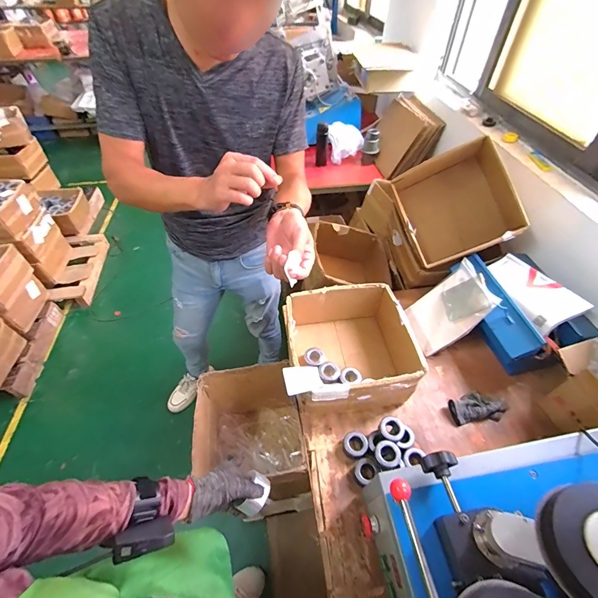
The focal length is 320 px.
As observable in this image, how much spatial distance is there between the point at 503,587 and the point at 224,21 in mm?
798

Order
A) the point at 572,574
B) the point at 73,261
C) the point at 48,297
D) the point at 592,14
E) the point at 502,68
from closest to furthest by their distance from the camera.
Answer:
the point at 572,574, the point at 592,14, the point at 502,68, the point at 48,297, the point at 73,261

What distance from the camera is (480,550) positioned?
0.504 metres

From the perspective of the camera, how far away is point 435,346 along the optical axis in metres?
1.000

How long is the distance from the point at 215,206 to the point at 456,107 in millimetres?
1271

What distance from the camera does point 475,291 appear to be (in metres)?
0.936

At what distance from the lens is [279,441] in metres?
1.121

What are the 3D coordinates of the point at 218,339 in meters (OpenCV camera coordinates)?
(-0.440, 0.221, 1.766)

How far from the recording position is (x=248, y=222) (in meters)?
0.866

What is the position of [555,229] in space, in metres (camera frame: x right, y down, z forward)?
(0.765, -0.207, 0.961)

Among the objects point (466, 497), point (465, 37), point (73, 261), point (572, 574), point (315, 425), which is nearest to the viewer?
point (572, 574)

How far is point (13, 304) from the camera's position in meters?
1.596

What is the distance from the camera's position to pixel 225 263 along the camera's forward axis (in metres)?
0.935

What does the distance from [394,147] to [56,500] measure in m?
1.741

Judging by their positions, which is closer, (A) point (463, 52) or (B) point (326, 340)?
(B) point (326, 340)

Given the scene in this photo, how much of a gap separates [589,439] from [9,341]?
2.149m

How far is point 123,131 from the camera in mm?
633

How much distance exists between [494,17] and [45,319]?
8.798 feet

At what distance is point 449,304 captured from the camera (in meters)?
0.995

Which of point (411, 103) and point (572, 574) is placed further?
point (411, 103)

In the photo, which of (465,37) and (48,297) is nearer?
(465,37)

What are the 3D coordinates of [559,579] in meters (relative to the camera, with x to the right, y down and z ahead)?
(0.311, 0.335, 0.386)

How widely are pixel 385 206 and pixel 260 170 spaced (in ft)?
3.747
